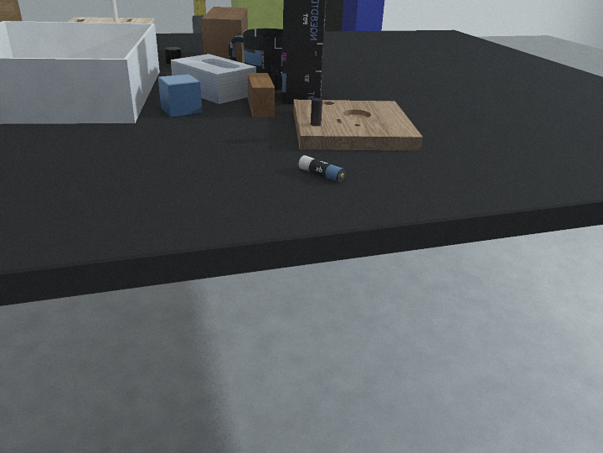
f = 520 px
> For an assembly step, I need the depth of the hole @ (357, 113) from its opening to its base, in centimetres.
0.6
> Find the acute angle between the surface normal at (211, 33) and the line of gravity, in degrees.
90
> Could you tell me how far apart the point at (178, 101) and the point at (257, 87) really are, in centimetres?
10.3
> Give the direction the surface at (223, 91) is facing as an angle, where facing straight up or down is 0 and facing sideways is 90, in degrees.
90
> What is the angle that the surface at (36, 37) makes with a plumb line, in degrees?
0
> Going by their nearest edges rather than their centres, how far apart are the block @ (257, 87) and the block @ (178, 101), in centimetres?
6.6
